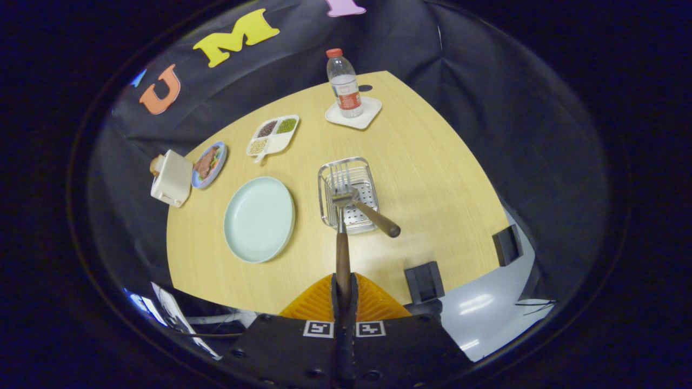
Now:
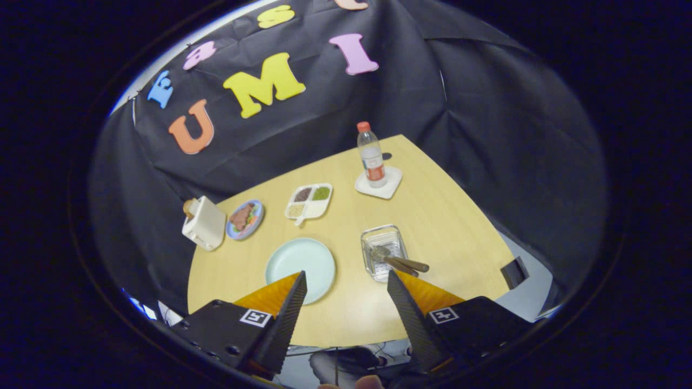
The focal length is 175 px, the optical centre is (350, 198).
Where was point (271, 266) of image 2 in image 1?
[229, 214]
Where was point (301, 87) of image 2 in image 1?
[275, 31]
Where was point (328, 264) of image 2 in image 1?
[286, 207]
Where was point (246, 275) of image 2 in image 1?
[209, 228]
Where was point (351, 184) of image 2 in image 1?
[321, 114]
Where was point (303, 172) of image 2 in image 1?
[270, 107]
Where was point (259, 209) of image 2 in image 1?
[222, 151]
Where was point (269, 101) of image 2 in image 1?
[238, 48]
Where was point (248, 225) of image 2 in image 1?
[211, 170]
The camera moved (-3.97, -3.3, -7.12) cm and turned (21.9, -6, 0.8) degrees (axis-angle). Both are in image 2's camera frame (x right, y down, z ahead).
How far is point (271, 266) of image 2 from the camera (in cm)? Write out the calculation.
Same point in image 1: (229, 214)
Lens distortion: too large to triangulate
Depth by eye ≈ 40.5 cm
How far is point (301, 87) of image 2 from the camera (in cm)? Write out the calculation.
Same point in image 1: (275, 31)
Lens distortion: too large to triangulate
Depth by eye ≈ 64.3 cm
